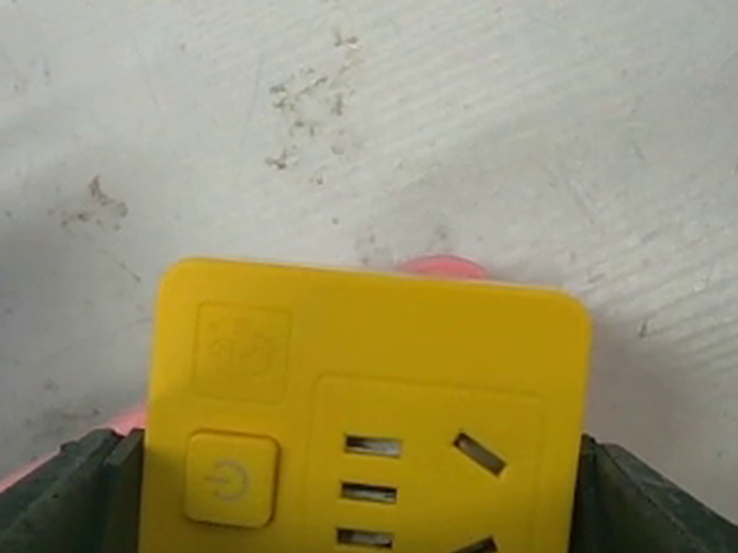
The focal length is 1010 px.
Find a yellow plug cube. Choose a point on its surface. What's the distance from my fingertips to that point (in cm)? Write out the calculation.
Where the fingertips would meet: at (352, 457), depth ≈ 14.9 cm
Yellow plug cube: at (363, 392), depth ≈ 13.0 cm
Ahead = object depth - fingertip depth = 13.0 - 14.9 = -1.9 cm
Right of the fingertips ≈ 0.2 cm
Down from the fingertips ≈ -1.1 cm
Total distance = √(ahead² + right² + down²) = √((-1.9)² + 0.2² + (-1.1)²) = 2.2 cm
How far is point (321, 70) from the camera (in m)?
0.25
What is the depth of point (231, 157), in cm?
25.9
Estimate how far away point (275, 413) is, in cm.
13.3
